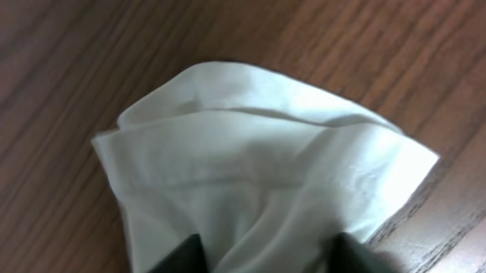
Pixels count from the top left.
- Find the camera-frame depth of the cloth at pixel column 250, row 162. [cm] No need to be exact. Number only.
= 9
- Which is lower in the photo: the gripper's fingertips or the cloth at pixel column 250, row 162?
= the gripper's fingertips
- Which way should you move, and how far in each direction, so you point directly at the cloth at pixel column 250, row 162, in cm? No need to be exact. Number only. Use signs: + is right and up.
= -1, 3
